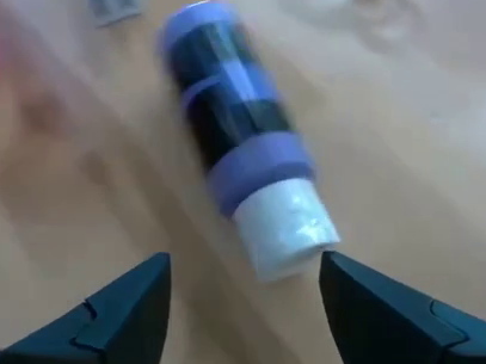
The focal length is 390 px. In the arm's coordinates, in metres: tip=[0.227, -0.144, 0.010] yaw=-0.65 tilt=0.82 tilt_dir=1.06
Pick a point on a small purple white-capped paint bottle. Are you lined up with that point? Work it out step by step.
Small purple white-capped paint bottle: pixel (258, 162)
Where the gripper would land, going straight down: (255, 272)
Error right in the picture ~ 0.003 m
Error up in the picture ~ 0.029 m
Picture right, in the arm's axes = (cos(yaw), sin(yaw)) = (cos(-0.65), sin(-0.65)) = (0.796, -0.605)
Picture up, in the arm's axes = (-sin(yaw), cos(yaw)) = (0.605, 0.796)
Move = error right * picture right + error up * picture up = 0.003 * (0.796, -0.605) + 0.029 * (0.605, 0.796) = (0.020, 0.021) m
New position = tip + move = (0.227, -0.144) + (0.020, 0.021) = (0.247, -0.123) m
Distance to move = sqrt(0.020**2 + 0.021**2) = 0.029 m
Lined up (within 0.02 m)? 0.029 >= 0.02, so no
